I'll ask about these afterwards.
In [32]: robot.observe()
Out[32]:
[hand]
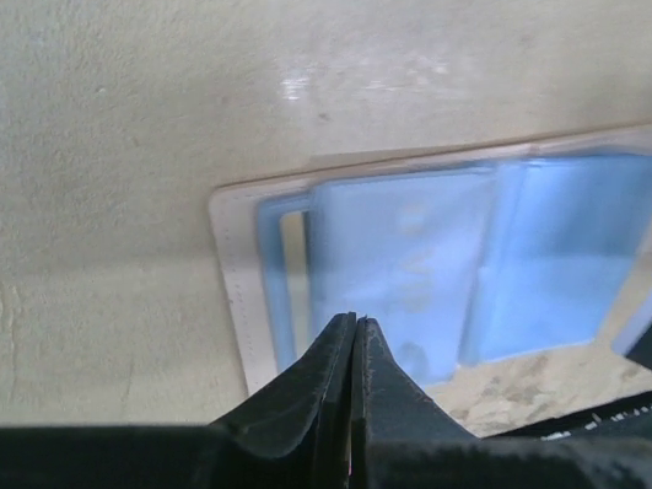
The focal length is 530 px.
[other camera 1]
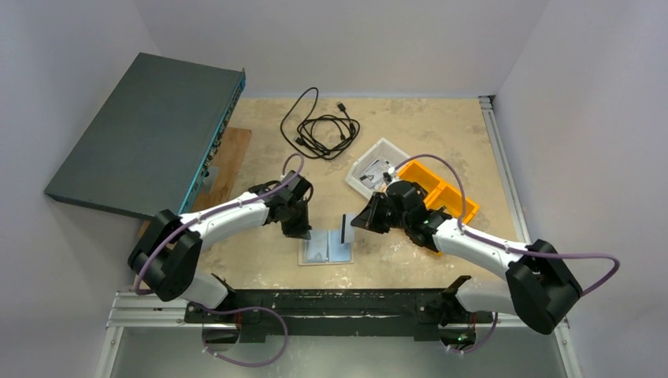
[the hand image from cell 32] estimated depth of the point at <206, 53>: 12.8 centimetres.
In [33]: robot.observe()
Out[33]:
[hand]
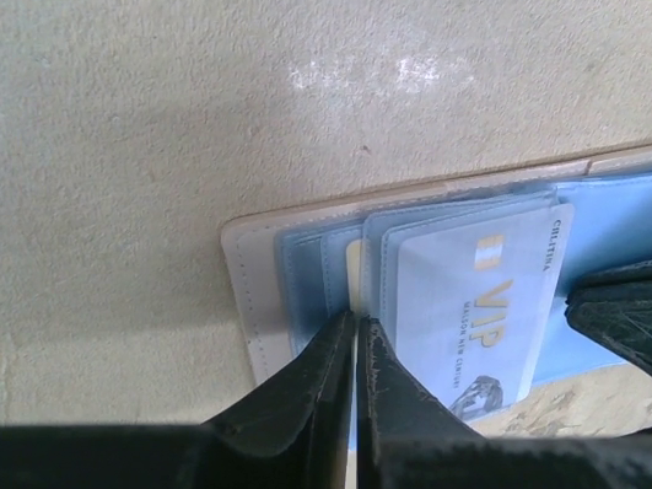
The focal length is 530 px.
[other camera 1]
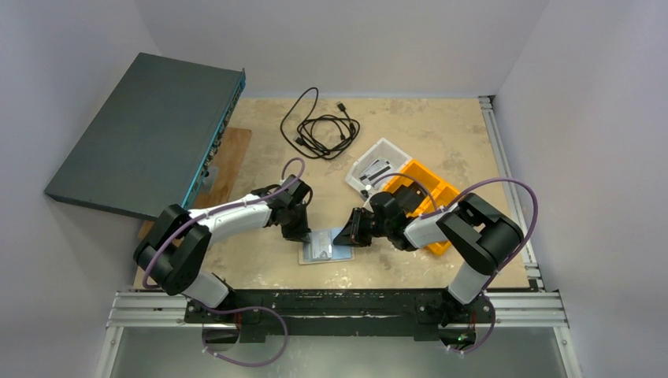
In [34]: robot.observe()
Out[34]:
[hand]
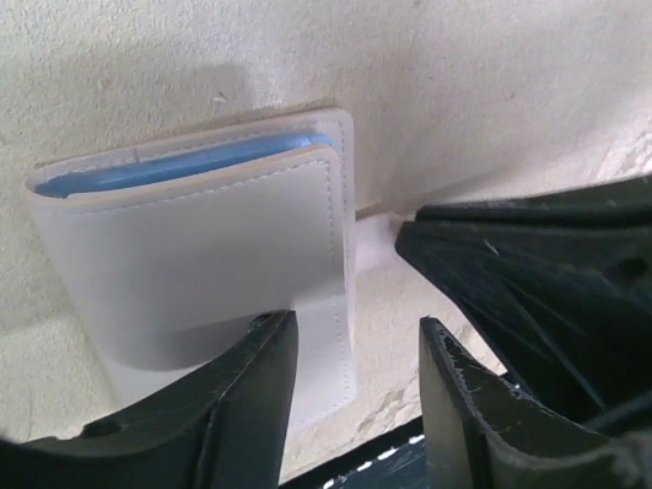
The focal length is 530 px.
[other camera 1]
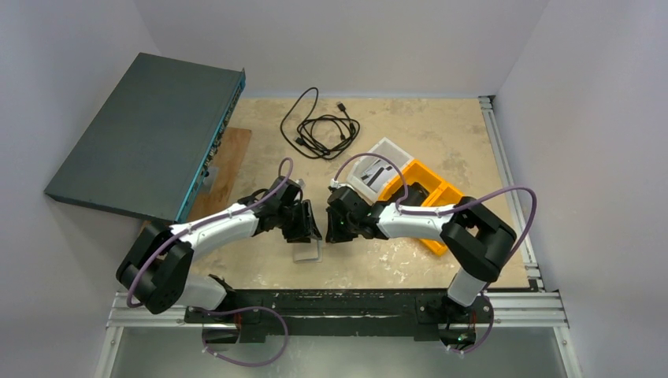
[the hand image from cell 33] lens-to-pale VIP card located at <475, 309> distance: 15.7 centimetres.
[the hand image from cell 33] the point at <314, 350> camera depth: 11.2 centimetres.
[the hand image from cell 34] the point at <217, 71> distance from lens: 13.2 centimetres.
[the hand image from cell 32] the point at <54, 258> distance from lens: 15.1 centimetres.
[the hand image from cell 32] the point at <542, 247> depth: 18.6 centimetres.
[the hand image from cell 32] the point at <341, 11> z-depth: 12.8 centimetres.
